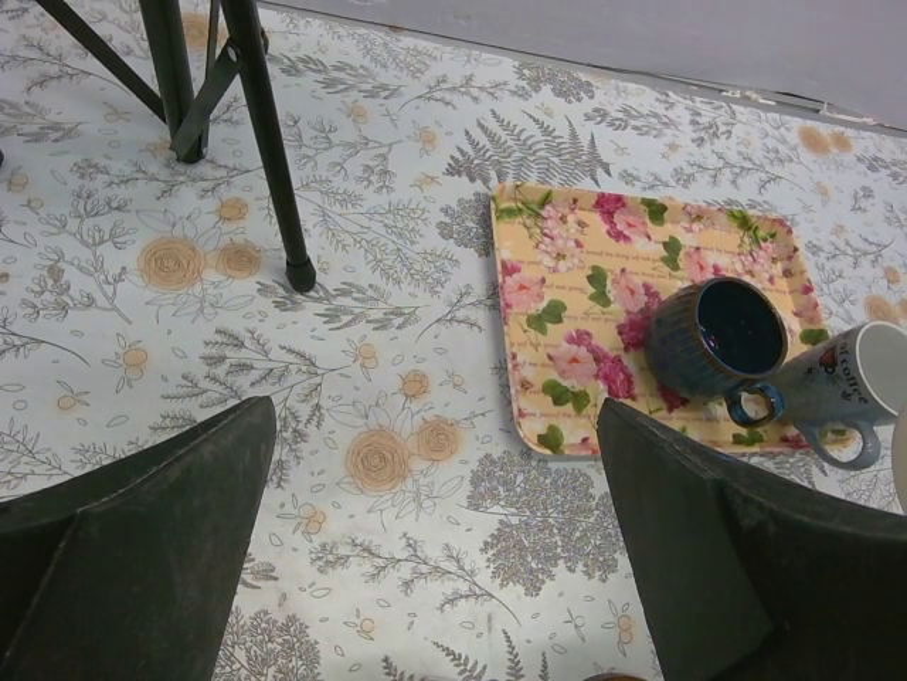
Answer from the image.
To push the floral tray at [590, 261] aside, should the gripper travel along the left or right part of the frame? Right.
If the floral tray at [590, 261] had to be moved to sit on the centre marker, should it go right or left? Left.
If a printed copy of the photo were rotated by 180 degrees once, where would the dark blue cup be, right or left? Left.
